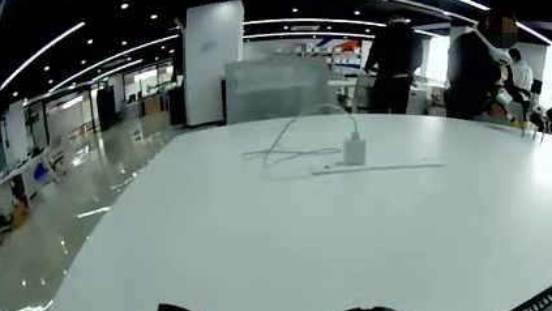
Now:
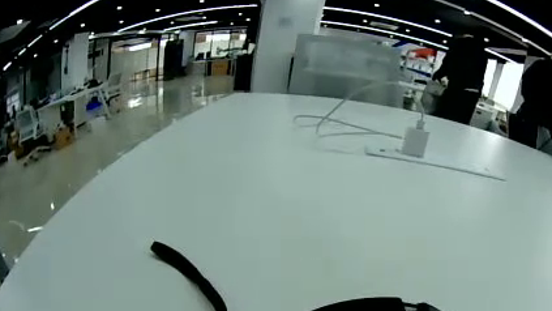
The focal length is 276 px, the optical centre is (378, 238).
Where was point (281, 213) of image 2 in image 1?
[255, 251]
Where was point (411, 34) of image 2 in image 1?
[334, 30]
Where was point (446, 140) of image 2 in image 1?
[383, 141]
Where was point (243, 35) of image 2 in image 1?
[169, 68]
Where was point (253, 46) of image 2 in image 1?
[182, 77]
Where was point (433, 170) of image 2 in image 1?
[377, 173]
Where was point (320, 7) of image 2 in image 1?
[240, 23]
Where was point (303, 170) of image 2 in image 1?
[262, 204]
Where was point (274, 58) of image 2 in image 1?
[205, 84]
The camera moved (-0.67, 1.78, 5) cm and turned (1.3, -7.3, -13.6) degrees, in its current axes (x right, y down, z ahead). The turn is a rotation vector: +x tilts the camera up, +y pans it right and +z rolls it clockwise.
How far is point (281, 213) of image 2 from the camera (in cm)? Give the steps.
In image 1: (255, 251)
Lens distortion: too large to triangulate
Depth by eye ~ 27.5 cm
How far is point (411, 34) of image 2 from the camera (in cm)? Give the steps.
In image 1: (334, 30)
Lens distortion: too large to triangulate
Depth by eye ~ 514.0 cm
